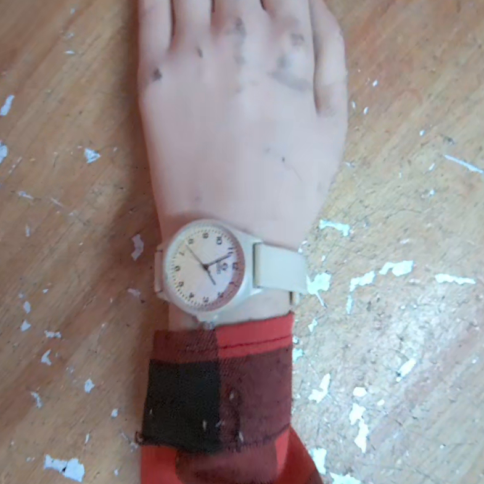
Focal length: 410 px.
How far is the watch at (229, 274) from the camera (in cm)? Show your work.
Physical size ≈ 3.1 cm
Edge pixels: (210, 323), (246, 234)
Apparent size = √((246 − 210)² + (323 − 234)²) = 96 px
Distance from the camera = focal length × physical size ÷ apparent size = 410 × 3.1 ÷ 96 = 13.2 cm
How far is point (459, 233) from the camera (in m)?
0.196
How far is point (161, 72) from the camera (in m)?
0.161
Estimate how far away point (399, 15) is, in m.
0.193
